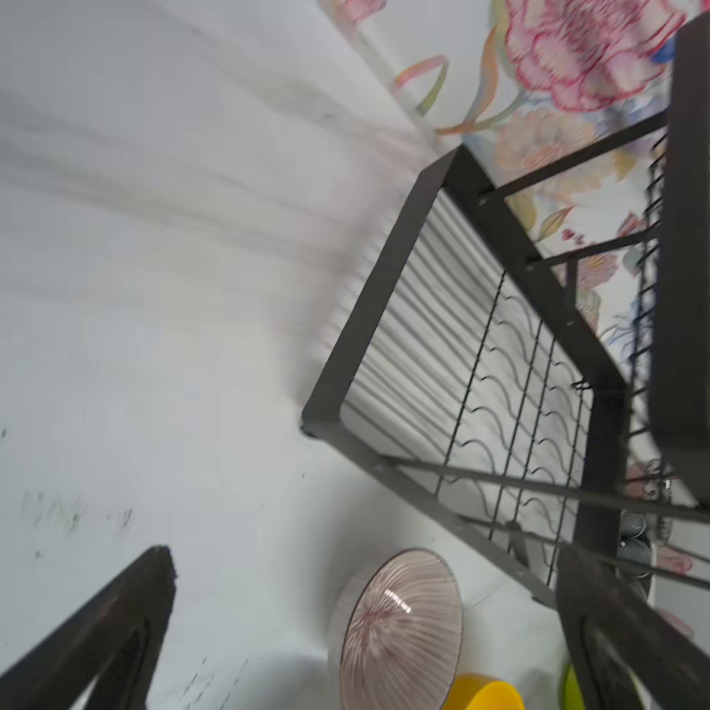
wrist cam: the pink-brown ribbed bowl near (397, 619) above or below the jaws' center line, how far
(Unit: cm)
Down: 24.2 centimeters
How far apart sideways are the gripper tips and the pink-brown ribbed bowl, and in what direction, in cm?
Right: 2.8 centimeters
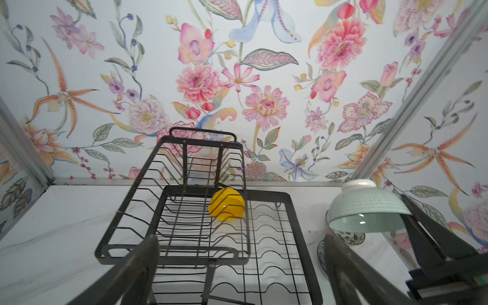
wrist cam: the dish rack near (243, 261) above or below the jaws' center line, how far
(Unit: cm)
Down: 15.5 centimeters
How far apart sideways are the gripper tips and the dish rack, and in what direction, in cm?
Right: 0.4 centimeters
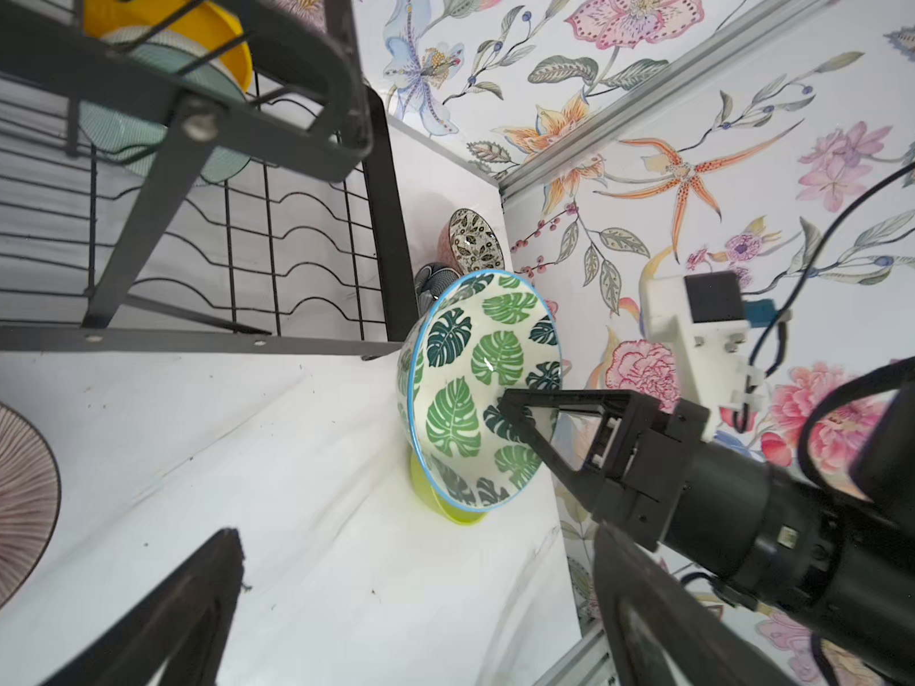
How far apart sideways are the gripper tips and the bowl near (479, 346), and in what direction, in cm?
Right: 4.4 centimeters
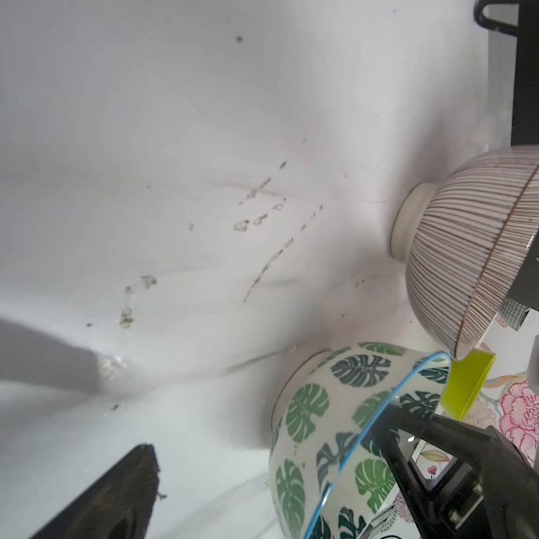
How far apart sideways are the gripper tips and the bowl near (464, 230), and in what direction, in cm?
Right: 6.3 centimeters
